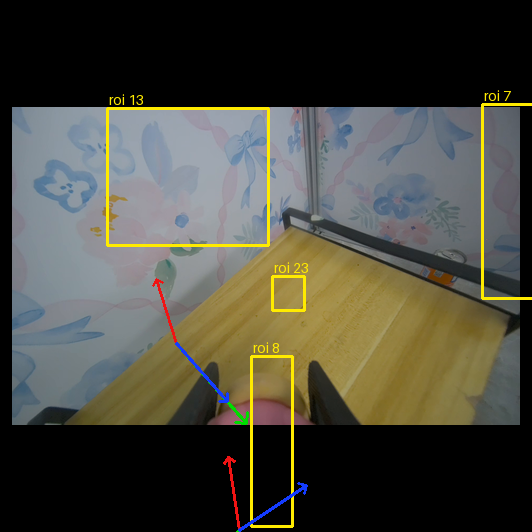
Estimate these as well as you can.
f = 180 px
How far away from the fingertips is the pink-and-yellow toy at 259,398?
1.6 cm.
